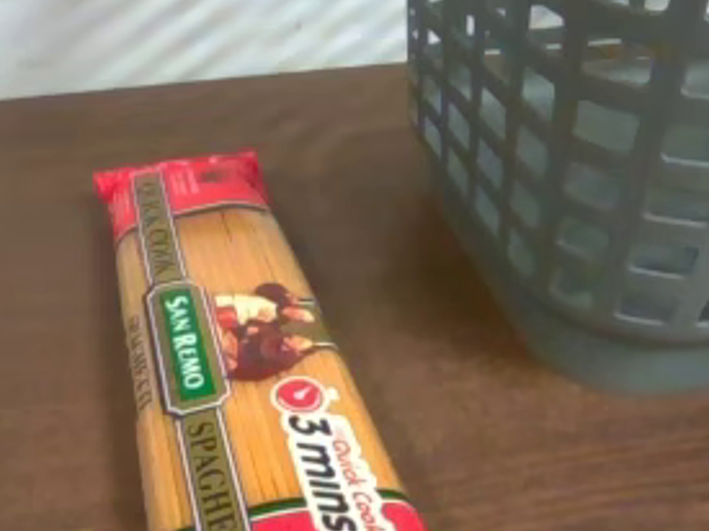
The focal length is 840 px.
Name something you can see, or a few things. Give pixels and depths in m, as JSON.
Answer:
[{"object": "spaghetti pack", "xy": [248, 452], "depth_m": 0.279}]

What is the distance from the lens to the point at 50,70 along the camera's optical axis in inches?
22.18

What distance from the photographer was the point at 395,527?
26.3cm

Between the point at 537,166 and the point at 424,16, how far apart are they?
11.4 cm

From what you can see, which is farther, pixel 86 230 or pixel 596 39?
pixel 86 230

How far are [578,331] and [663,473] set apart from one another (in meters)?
0.060

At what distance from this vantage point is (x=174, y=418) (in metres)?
0.295

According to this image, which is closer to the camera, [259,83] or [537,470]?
[537,470]

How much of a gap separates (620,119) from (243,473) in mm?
171

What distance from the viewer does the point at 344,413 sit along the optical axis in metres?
0.300

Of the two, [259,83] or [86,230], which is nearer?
[86,230]

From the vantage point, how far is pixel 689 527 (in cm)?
31.2

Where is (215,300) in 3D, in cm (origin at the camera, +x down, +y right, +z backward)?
(1.5, -5.9, -34.6)

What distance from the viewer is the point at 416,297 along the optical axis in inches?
16.08

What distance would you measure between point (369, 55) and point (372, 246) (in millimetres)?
236

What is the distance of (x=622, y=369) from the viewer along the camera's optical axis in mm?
357

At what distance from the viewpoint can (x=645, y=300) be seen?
1.076 ft

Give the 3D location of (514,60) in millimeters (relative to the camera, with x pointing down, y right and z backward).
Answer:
(-74, 55, -320)
